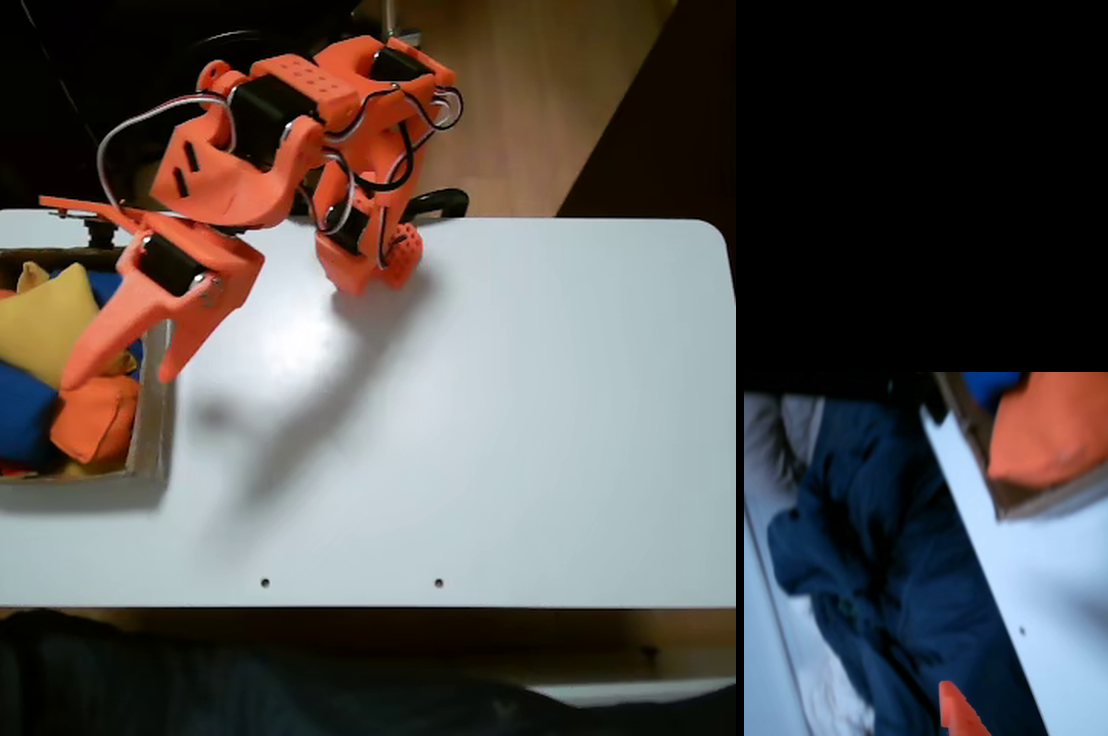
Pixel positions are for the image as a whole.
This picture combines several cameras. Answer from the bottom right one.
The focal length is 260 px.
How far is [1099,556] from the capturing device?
223 millimetres

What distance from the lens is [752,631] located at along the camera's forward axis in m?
1.085

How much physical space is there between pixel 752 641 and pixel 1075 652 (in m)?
1.223

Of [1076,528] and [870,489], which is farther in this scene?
[870,489]

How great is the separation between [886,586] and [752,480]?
736 millimetres

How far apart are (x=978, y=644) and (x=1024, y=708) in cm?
11.5

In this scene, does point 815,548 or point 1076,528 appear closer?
point 1076,528

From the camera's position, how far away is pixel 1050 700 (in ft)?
0.985

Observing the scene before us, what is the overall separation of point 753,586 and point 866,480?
2.931ft

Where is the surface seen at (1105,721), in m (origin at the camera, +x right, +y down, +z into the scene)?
(0.173, 0.162, 0.251)

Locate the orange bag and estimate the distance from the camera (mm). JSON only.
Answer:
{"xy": [1069, 424], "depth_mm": 116}

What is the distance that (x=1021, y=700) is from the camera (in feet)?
1.296

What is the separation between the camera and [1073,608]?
0.252 metres

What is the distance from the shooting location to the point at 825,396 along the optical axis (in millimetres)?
242

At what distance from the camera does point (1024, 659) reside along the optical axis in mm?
317

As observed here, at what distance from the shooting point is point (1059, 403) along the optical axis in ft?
0.384

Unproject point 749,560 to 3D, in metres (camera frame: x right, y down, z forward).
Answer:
(-0.738, 0.027, 1.098)

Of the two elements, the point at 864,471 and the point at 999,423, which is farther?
the point at 864,471

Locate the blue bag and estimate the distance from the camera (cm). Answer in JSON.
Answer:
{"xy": [994, 383], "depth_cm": 13.9}
